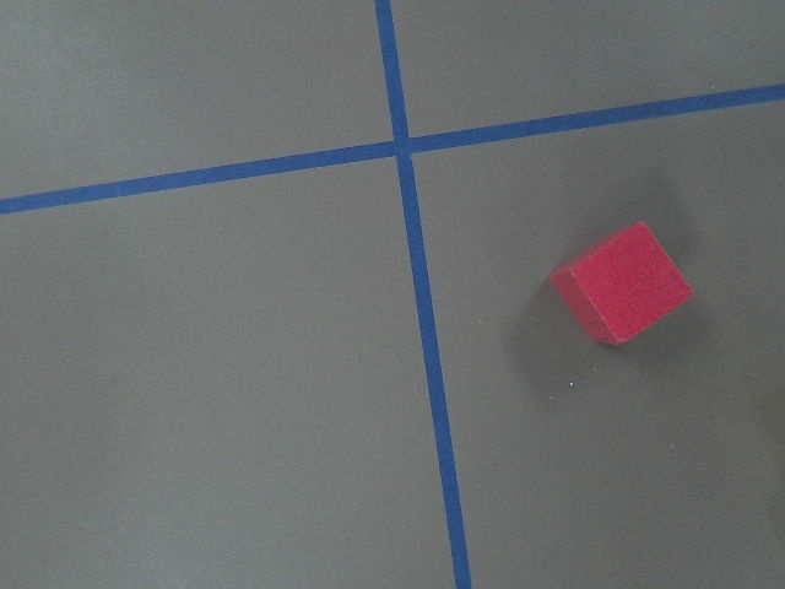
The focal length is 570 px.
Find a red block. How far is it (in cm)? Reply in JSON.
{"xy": [622, 285], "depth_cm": 30.8}
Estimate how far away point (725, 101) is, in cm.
35.8
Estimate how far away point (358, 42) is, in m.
0.366
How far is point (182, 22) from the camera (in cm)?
37.1
